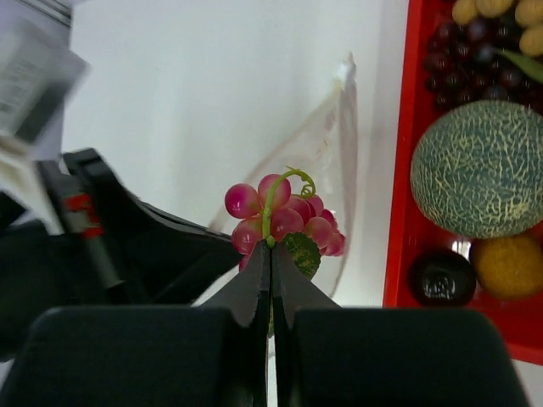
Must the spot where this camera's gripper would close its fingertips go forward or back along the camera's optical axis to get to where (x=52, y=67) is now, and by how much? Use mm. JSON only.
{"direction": "back", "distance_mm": 39}

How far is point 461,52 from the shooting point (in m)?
0.309

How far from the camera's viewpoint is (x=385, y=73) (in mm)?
404

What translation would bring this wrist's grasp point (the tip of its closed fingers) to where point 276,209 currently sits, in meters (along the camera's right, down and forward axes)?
(0.002, -0.018, 0.017)

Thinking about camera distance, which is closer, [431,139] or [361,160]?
[431,139]

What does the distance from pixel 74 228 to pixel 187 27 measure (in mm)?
533

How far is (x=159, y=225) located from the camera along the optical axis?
171mm

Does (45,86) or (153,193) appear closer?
(45,86)

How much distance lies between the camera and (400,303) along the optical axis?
321 mm

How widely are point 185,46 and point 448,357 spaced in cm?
61.9

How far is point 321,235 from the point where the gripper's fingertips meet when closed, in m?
0.037

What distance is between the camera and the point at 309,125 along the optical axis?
443 mm

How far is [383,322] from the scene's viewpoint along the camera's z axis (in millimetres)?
34

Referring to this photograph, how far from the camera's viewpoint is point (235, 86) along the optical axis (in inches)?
19.81

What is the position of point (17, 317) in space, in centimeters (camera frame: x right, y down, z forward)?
(-10.6, 4.6, 13.5)

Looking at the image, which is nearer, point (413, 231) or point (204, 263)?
point (204, 263)

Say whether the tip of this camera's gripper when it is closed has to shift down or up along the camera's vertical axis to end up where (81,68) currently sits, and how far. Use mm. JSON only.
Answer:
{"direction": "up", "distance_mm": 69}

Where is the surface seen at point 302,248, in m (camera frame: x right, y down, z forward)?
(0.013, 0.019, 0.156)

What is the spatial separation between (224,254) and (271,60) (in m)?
0.355

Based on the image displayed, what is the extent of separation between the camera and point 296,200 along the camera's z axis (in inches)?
7.04

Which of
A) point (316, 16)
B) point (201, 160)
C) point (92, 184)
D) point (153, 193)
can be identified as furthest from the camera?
point (153, 193)

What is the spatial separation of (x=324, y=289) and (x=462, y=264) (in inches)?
6.47

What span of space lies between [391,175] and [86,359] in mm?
399

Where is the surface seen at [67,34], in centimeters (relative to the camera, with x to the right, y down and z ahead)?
(-46.4, -38.7, 73.5)

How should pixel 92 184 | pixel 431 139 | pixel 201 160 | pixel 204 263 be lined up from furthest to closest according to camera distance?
pixel 201 160 → pixel 431 139 → pixel 204 263 → pixel 92 184

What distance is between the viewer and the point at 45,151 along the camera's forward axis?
71.6 centimetres

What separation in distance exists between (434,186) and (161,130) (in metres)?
0.454
